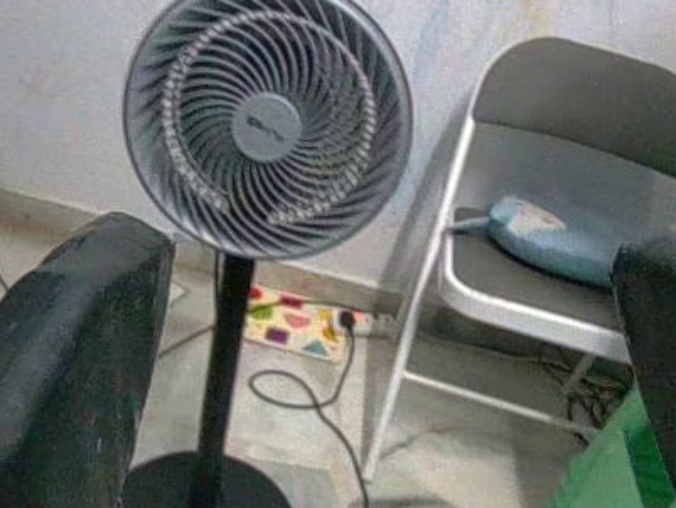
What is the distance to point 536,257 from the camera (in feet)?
3.41

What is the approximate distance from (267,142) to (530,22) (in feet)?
2.68

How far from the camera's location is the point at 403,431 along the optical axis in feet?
4.08

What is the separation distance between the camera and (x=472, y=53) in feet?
4.15

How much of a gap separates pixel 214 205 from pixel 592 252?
631 millimetres

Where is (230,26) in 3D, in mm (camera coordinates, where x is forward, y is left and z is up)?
(576, 92, 194)

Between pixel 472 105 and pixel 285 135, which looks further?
pixel 472 105

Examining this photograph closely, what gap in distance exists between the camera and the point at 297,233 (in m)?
0.65

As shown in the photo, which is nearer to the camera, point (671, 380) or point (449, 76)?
point (671, 380)

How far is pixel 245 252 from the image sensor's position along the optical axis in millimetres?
640

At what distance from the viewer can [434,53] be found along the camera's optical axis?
1.27 m

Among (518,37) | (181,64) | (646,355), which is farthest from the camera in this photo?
(518,37)

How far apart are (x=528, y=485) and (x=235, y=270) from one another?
0.71 metres

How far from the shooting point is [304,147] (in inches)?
23.95

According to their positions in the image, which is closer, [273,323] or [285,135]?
[285,135]

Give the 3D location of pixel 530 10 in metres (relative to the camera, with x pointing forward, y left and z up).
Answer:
(1.218, -0.347, 0.438)

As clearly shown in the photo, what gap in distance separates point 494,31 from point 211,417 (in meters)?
0.84

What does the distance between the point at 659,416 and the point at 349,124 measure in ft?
1.75

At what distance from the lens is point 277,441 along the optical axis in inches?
45.93

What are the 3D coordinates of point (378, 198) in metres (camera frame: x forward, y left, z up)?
(0.633, -0.037, 0.051)

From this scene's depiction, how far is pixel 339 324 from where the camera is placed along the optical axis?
146.9cm

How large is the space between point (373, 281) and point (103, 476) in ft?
4.72

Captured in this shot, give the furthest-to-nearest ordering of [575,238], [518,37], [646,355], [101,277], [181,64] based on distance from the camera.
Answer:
[518,37] → [575,238] → [181,64] → [646,355] → [101,277]
